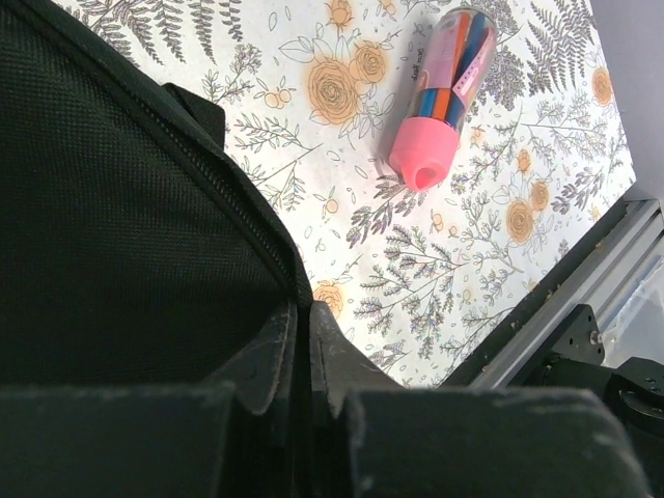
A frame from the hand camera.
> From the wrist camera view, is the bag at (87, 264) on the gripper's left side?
Yes
